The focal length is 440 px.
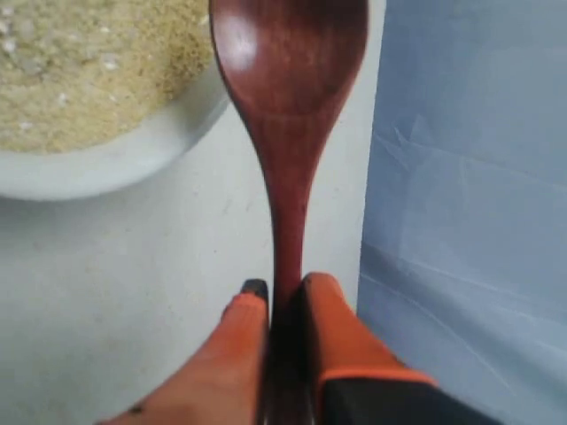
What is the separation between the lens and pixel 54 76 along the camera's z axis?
4.52 inches

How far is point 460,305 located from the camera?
647 mm

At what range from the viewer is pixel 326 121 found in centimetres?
10.6

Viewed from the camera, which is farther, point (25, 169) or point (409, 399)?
point (25, 169)

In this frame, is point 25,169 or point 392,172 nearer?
point 25,169

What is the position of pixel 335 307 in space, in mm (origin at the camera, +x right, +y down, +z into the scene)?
(12, 26, 99)

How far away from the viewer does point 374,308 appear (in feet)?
2.52

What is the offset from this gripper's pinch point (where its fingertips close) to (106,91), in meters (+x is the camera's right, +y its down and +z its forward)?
(-0.053, -0.064, 0.010)

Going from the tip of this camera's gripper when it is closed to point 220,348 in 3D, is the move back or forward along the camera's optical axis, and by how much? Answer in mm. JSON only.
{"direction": "back", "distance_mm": 38}

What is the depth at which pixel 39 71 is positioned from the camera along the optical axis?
0.11 metres

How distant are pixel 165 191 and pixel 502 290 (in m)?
0.53

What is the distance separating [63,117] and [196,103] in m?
0.04

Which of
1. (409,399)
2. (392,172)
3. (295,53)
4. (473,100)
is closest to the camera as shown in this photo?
(409,399)

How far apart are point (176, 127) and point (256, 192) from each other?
0.16 metres

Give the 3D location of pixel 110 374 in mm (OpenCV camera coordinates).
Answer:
(-94, 99, 242)

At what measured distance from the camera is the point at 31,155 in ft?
0.37

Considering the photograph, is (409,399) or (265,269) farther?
(265,269)

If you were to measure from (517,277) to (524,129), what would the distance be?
0.21 m

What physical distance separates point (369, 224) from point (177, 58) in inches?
22.44

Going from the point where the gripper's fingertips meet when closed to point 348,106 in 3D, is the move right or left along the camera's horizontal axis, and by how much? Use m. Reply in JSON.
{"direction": "right", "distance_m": 0.056}

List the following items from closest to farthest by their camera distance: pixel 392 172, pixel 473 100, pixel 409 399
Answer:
1. pixel 409 399
2. pixel 473 100
3. pixel 392 172

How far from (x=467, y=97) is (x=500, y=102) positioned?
3.5cm

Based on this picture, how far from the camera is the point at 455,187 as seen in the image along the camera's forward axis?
0.56 metres

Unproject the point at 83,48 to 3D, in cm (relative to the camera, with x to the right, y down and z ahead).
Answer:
(-5.5, -4.0, 12.1)

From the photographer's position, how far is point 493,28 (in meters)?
0.44

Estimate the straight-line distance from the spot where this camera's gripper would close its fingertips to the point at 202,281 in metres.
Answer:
0.18

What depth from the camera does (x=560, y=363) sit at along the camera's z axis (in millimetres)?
585
